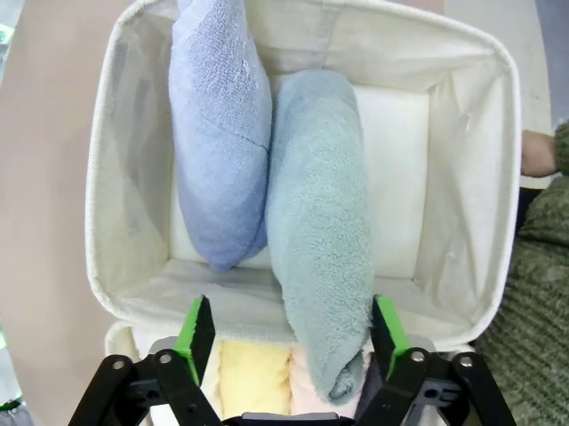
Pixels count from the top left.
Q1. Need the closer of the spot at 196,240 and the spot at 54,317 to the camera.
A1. the spot at 196,240

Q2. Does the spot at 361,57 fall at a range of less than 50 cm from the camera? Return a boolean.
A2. true

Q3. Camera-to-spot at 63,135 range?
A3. 31.2 cm

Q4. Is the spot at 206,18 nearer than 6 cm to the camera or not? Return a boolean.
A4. false

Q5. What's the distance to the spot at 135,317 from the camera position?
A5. 18.8 cm

